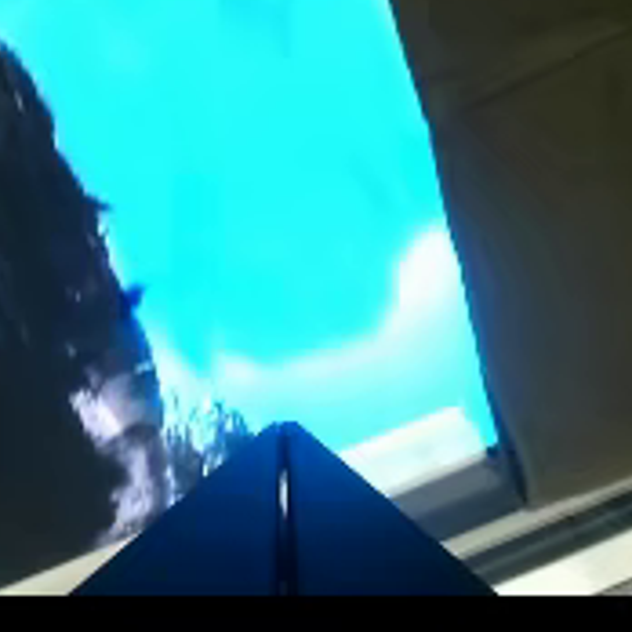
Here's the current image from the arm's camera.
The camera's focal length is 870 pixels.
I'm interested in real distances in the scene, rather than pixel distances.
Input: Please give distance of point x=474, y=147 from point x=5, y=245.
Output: 206 millimetres
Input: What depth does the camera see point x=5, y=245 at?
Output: 363 millimetres
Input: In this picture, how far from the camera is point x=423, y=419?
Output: 407 millimetres
